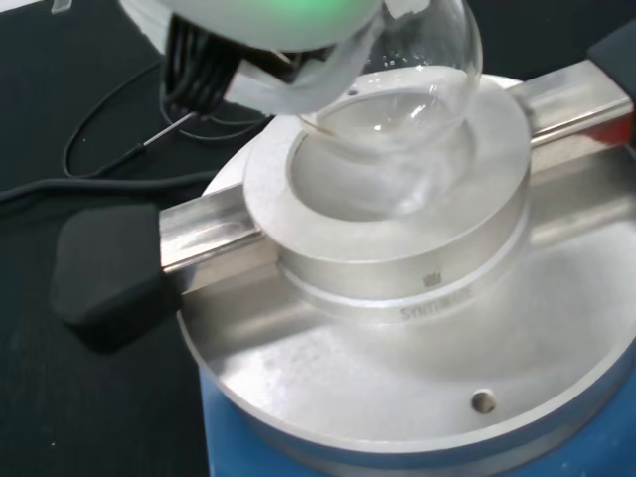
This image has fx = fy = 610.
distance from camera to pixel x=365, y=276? 150 millimetres
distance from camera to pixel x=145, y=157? 419 millimetres
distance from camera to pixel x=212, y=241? 169 millimetres
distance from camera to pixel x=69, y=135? 463 millimetres
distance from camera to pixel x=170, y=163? 408 millimetres
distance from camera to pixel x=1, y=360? 316 millimetres
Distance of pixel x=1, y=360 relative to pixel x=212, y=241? 209 millimetres
